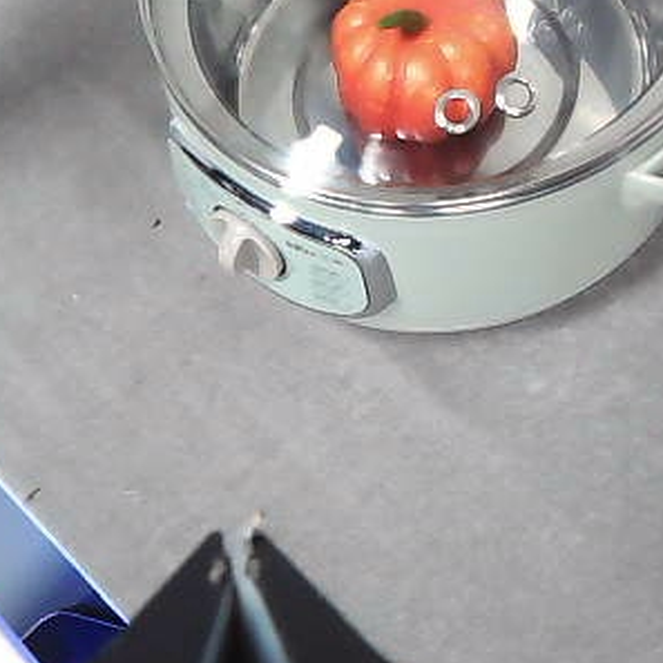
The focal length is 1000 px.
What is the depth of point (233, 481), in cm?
48.5
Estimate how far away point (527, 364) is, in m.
0.478
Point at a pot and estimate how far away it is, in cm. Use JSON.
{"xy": [487, 255], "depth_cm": 39.4}
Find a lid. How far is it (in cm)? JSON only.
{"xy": [443, 1], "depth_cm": 42.9}
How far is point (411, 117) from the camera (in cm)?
44.0
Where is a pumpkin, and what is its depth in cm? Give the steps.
Pixel: (425, 50)
Edge pixels: (333, 60), (516, 47)
Apparent span = √((516 - 333)² + (60 - 47)²) = 183 px
Actual span ≈ 7.9 cm
Distance = focal length · actual span / apparent span = 1000 · 7.9 / 183 = 43.2 cm
